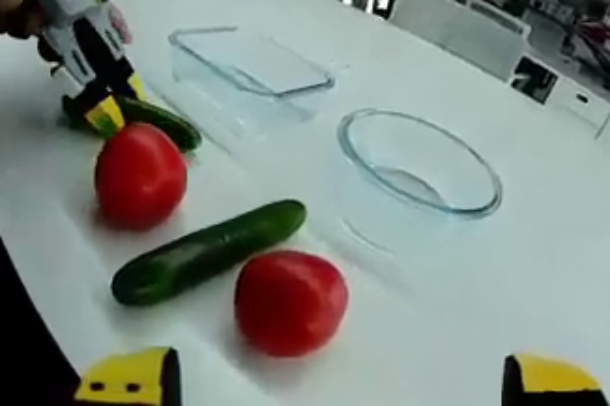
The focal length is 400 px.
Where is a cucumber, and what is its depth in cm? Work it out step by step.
Pixel: (206, 251)
Edges: (200, 231), (220, 274)
Size in pixels = √((220 − 200)² + (274 − 231)²) = 47 px
Actual size ≈ 3.0 cm
Depth = focal length × actual size / size in pixels = 400 × 3.0 / 47 = 25.5 cm
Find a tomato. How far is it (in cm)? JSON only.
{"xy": [290, 292], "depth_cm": 20.4}
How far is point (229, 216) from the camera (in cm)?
30.9
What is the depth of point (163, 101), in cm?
41.0
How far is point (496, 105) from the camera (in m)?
0.854
